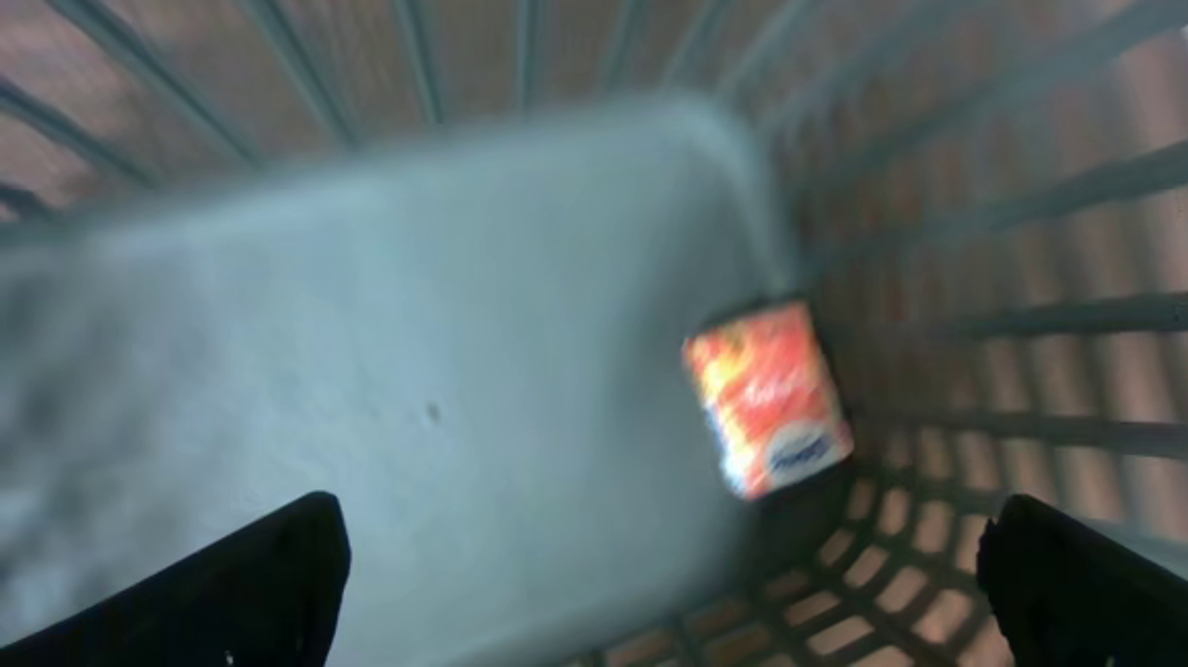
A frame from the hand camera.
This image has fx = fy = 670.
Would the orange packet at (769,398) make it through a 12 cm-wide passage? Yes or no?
yes
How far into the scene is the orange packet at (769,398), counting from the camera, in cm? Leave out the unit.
29.4
